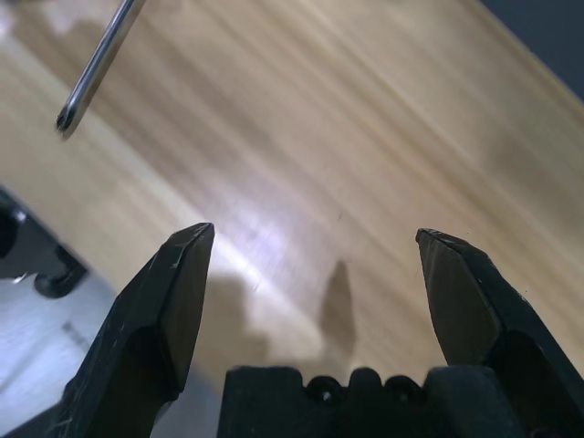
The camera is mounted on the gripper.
Prompt: Which of point <467, 295> and point <197, 56> is at the greater distance from the camera?
A: point <197, 56>
B: point <467, 295>
Response: A

Prompt: Is point <407, 123> at less than 300 mm from the camera?
A: Yes
B: No
Response: A

Prompt: Where along the depth axis is point <390, 323>, counting from the camera?
A: 184 mm
B: 93 mm
C: 24 mm
D: 47 mm
Response: A

Prompt: Work out how far point <137, 108> is from the camera's viewpoint.
A: 1207 mm
B: 190 mm
C: 652 mm
D: 352 mm
Response: B

Prompt: If you measured straight from point <407, 123> to point <197, 56> with a ruler, what would you get?
A: 260 mm
B: 126 mm
Response: B

Prompt: Depth of point <337, 175> from the viewer?
A: 127 mm
B: 308 mm
C: 198 mm
Response: C

Prompt: How much distance lies between point <568, 266> and point <390, 323>, point to point?
A: 52 mm
B: 115 mm
C: 24 mm
Response: B

